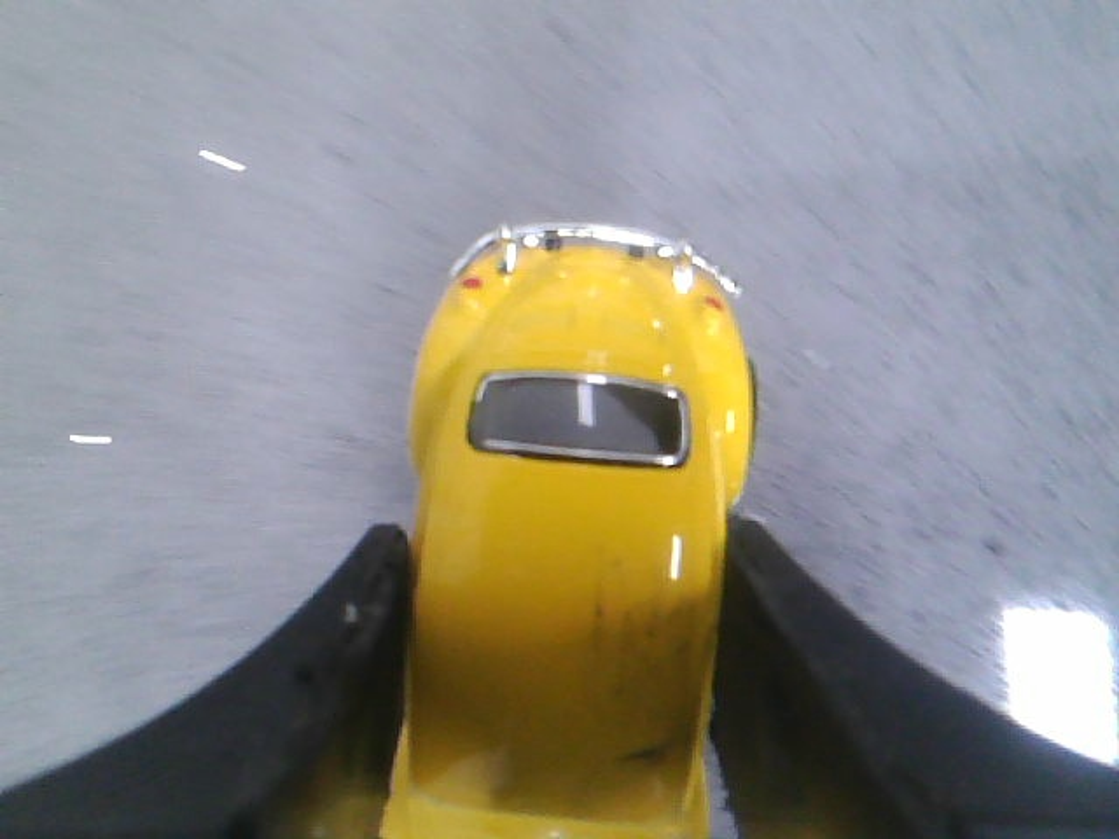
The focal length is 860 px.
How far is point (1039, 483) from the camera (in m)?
0.236
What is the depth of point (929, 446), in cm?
24.4
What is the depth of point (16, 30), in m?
0.356
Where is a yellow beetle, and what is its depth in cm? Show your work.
Position in the image: (584, 388)
Edges: (416, 526), (723, 547)
Apparent size = √((723 - 416)² + (547 - 526)²) = 308 px
Real size ≈ 3.7 cm
Distance from the camera = focal length × real size / apparent size = 860 × 3.7 / 308 = 10.3 cm
